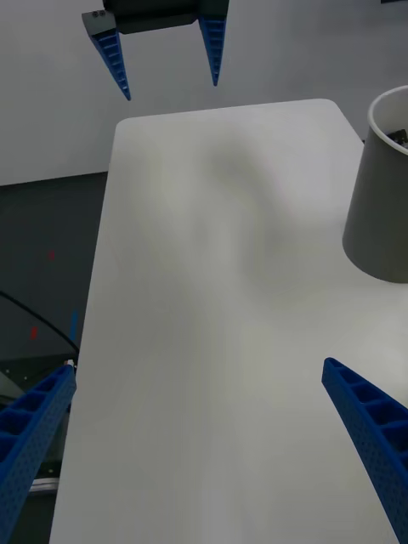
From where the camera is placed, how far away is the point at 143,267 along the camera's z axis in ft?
1.920

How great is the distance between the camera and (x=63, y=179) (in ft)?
6.823

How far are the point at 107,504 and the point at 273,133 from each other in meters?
0.824

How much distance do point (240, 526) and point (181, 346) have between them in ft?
0.742

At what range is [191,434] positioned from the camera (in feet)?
1.363

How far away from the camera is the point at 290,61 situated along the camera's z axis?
162.1cm

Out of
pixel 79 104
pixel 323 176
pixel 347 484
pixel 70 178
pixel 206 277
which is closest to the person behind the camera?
pixel 347 484

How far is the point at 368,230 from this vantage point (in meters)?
0.496

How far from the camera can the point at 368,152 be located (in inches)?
17.22

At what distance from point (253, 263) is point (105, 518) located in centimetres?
41.1

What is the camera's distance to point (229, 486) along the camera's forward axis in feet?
1.245

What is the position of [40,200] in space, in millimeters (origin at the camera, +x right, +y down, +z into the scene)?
(-952, -445, 1977)

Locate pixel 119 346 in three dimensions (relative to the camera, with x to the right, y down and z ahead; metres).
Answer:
(-0.120, 0.105, 0.493)

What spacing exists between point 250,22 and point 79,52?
0.784 meters

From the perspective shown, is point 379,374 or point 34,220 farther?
point 34,220

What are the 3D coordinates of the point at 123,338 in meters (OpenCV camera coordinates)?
(-0.115, 0.095, 0.500)

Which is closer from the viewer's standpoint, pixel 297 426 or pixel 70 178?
pixel 297 426

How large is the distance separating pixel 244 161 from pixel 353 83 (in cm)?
140.0

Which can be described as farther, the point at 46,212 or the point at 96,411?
the point at 46,212

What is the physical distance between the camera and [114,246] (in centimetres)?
61.7

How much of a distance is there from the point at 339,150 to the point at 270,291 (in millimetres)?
441

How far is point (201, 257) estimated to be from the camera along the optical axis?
0.596 m

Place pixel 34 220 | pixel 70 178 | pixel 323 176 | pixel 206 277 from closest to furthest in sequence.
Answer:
1. pixel 206 277
2. pixel 323 176
3. pixel 34 220
4. pixel 70 178
